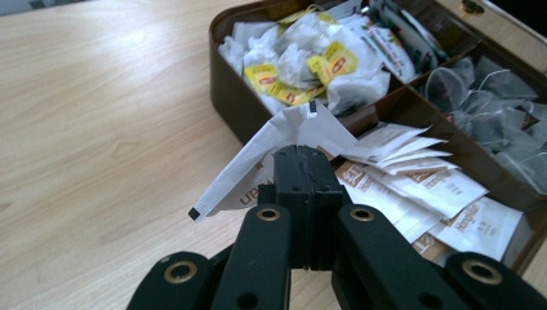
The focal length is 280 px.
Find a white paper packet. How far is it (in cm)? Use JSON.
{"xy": [410, 217], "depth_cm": 18.1}
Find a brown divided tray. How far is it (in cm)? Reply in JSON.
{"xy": [403, 107], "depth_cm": 23.4}
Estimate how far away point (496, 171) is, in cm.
19.8
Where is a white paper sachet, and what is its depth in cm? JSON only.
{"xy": [479, 231], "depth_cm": 18.5}
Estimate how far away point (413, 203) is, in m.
0.187
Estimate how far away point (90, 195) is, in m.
0.187
